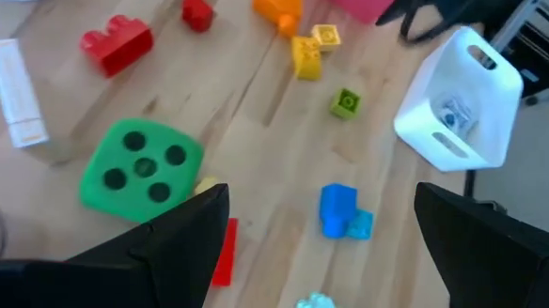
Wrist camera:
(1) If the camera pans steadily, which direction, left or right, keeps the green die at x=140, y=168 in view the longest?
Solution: Left
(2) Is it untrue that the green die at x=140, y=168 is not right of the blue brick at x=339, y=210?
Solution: No
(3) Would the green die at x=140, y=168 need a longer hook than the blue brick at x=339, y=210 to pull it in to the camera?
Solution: No
